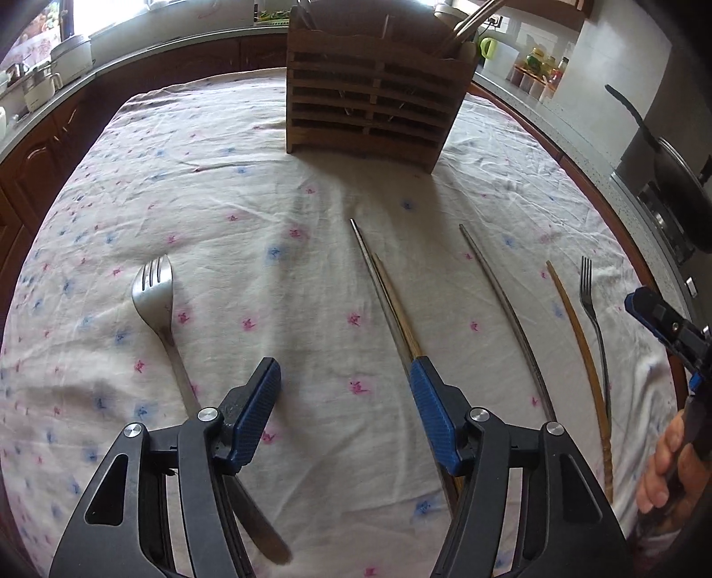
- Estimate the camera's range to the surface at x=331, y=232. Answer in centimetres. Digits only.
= 17.6
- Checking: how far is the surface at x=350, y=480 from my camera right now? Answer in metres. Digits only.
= 0.104
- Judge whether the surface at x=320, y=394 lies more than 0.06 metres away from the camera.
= yes
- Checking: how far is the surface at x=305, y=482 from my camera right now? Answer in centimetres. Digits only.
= 10.1
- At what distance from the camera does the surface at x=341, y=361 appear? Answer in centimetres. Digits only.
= 13.4
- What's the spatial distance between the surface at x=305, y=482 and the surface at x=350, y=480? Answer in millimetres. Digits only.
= 21
